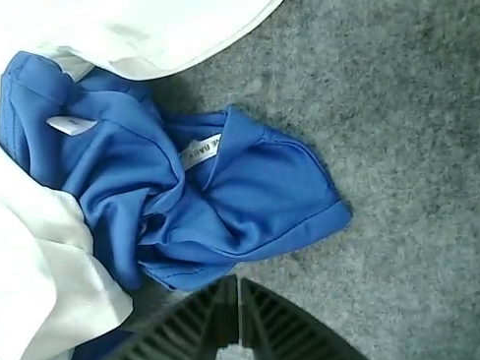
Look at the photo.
2 in of clearance, enough for the blue shirt near [260, 200]? Answer yes or no. no
Longest visible extent of the blue shirt near [260, 200]? roughly 6.0 in
Estimate how far the small white tag near [72, 126] lies from the blue shirt near [260, 200] in the physical scene. roughly 3.7 in
